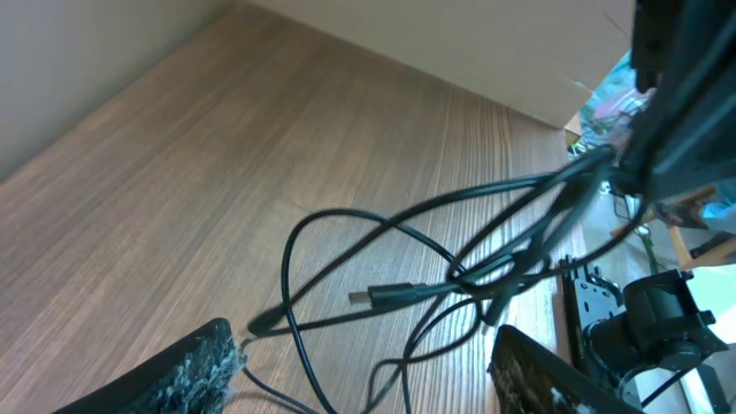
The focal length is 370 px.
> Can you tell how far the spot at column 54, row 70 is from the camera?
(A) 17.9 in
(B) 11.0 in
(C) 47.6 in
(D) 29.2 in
(A) 17.9 in
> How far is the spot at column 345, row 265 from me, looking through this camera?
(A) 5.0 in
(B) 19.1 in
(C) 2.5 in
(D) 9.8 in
(B) 19.1 in
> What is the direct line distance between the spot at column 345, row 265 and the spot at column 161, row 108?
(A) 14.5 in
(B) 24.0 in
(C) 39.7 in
(A) 14.5 in
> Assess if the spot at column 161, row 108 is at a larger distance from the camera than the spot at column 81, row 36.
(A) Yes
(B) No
(A) Yes
